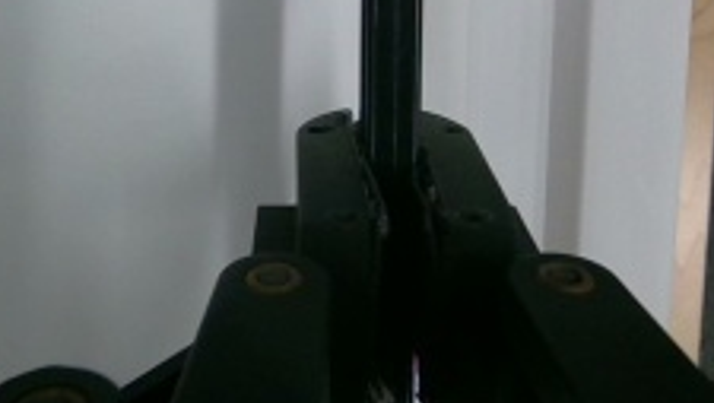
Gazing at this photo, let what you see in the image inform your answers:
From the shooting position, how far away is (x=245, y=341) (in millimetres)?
64

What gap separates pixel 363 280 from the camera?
0.080 m

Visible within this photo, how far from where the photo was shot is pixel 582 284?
0.244ft

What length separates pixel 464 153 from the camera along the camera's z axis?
3.78 inches

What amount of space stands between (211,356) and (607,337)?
0.119 feet

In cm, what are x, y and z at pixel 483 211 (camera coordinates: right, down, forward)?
(1.5, 0.1, 8.2)

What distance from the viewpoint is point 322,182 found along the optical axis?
89 millimetres

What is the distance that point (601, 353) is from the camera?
6.4 centimetres

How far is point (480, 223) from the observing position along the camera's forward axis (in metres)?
0.081

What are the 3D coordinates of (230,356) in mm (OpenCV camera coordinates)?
(-11, 14, 62)

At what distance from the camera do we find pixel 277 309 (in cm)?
6.9

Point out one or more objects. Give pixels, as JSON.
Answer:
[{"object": "white lid", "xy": [46, 71]}]
